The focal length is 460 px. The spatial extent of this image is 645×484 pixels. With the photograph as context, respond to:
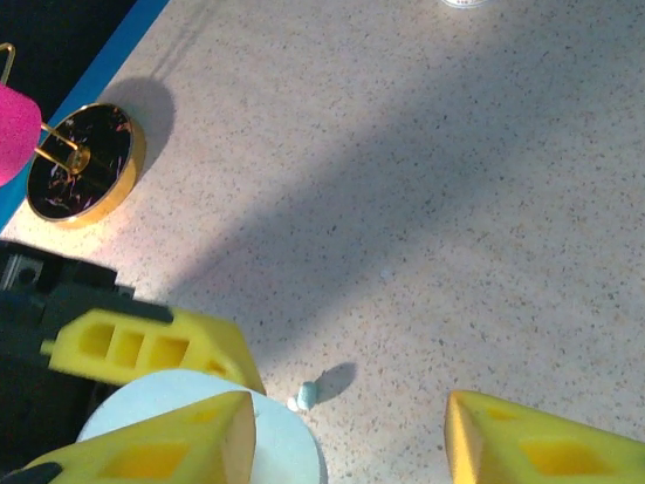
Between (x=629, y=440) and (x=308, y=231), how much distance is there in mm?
361

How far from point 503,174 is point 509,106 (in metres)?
0.066

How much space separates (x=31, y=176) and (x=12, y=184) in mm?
85

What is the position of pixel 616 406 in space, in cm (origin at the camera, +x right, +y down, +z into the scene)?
(19.4, 10.8, 29.1)

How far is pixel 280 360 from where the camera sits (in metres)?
0.387

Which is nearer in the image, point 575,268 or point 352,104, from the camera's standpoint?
point 575,268

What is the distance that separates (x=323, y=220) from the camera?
418 millimetres

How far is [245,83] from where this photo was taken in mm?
515

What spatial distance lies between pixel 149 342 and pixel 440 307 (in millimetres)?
258

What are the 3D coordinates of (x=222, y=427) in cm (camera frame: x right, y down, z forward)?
(-1.6, 3.0, 7.4)

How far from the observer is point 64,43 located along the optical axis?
2.016 feet

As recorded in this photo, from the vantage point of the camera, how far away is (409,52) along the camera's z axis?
0.449 metres

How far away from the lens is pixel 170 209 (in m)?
0.489

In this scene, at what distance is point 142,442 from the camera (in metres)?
0.072

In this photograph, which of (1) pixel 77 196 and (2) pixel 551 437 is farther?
(1) pixel 77 196

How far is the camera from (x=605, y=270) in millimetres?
321

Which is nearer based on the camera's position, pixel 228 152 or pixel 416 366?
pixel 416 366

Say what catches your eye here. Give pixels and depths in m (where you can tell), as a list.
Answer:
- earbud (303, 397): 0.354 m
- lid (283, 463)
